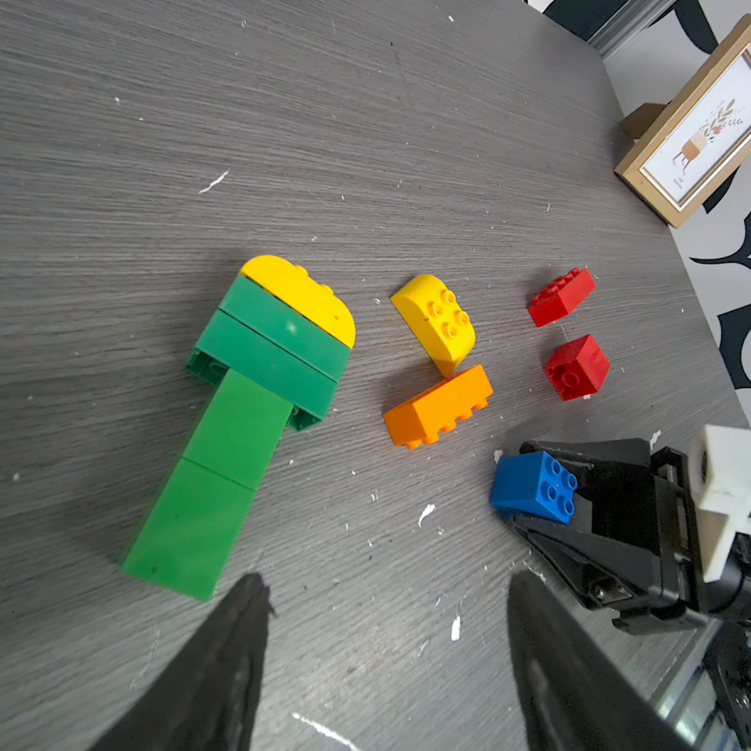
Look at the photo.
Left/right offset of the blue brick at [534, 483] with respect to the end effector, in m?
right 0.094m
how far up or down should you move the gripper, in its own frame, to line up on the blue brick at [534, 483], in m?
down 0.090m
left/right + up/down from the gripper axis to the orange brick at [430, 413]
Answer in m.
right 0.027m / down 0.038m
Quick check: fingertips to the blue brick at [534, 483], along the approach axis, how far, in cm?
13.5cm
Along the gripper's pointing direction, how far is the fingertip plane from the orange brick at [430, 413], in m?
0.129m
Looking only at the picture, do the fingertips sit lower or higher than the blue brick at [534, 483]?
lower
